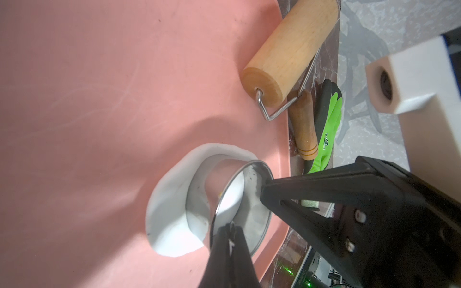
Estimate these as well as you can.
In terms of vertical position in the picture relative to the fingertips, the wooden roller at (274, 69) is further up.
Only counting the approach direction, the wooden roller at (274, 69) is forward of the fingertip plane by 6.2 centimeters.
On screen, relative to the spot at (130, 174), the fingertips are lower.
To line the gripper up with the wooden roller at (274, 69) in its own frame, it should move 3.2 centimeters right and 8.0 centimeters up.
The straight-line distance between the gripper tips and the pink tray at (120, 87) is 9.4 centimeters.
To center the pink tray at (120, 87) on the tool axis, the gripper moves 5.3 centimeters left and 7.5 centimeters up.
